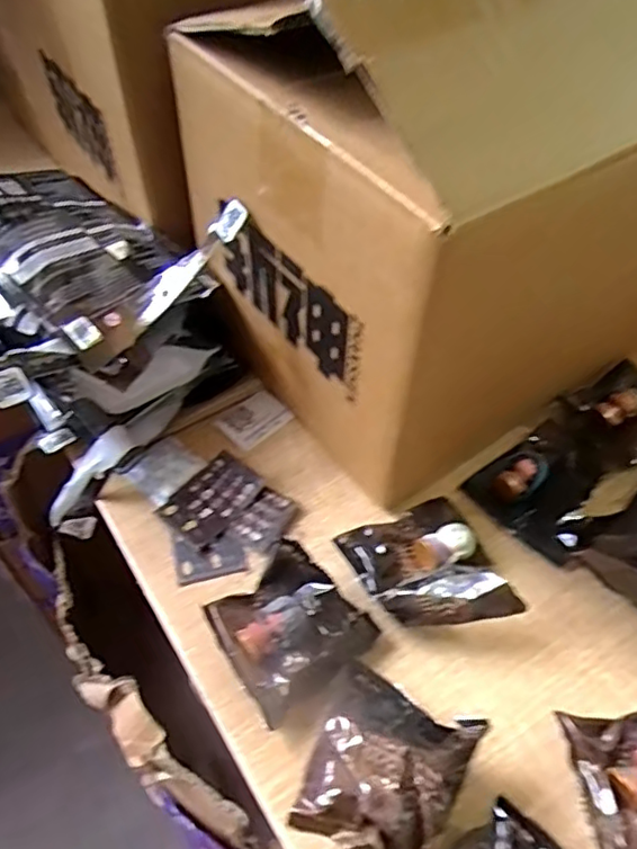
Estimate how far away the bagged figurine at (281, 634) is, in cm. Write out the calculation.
Edge pixels: (257, 707), (368, 614)
Real size: about 8.5 cm
Apparent size = sqrt((368 - 257)^2 + (707 - 614)^2) = 145 px
Focal length: about 640 px
Depth = focal length * real size / apparent size = 640 * 8.5 / 145 = 37.5 cm
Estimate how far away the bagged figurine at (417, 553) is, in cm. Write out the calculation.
Edge pixels: (333, 540), (526, 608)
Real size: about 12.5 cm
Apparent size = sqrt((526 - 333)^2 + (608 - 540)^2) = 205 px
Depth = focal length * real size / apparent size = 640 * 12.5 / 205 = 39.0 cm
